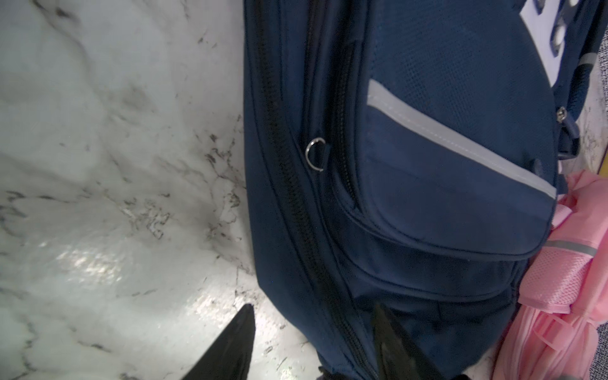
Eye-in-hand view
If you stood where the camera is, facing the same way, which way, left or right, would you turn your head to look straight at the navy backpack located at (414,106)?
right
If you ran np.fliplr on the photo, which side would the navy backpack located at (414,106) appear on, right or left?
left
